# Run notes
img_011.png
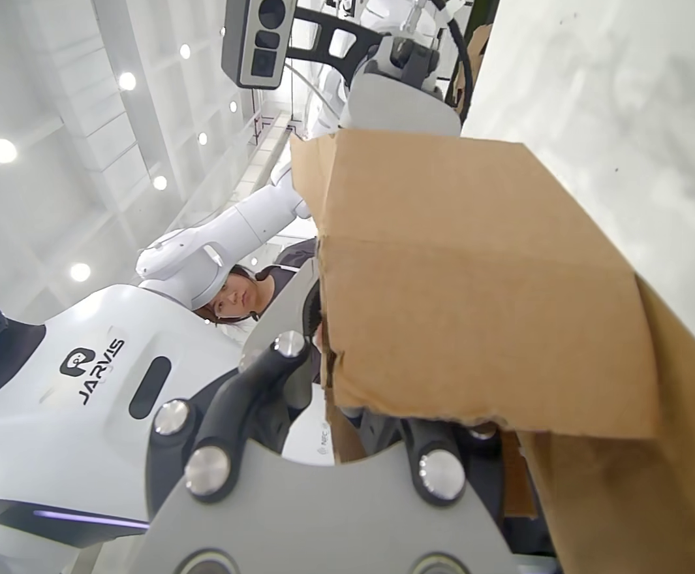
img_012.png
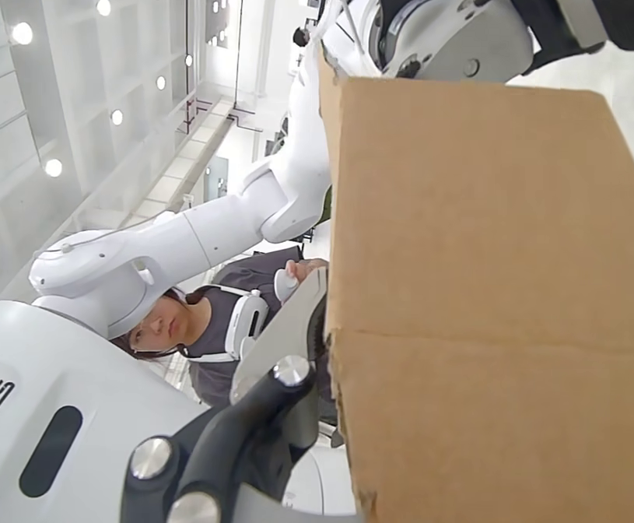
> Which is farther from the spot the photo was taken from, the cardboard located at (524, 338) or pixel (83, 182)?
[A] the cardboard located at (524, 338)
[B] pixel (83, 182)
B
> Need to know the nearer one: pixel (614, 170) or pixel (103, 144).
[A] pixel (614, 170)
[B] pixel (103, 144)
A
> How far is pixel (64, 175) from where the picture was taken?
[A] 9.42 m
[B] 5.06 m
B
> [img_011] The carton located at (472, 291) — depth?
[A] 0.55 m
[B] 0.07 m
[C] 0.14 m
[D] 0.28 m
B
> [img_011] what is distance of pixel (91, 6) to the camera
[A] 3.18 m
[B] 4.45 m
A
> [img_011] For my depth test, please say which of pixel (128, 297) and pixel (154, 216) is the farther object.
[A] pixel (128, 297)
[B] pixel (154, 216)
B
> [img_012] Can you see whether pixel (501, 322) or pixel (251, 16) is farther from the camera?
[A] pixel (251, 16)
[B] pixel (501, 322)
A
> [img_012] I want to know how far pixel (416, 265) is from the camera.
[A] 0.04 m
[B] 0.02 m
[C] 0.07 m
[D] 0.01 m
C
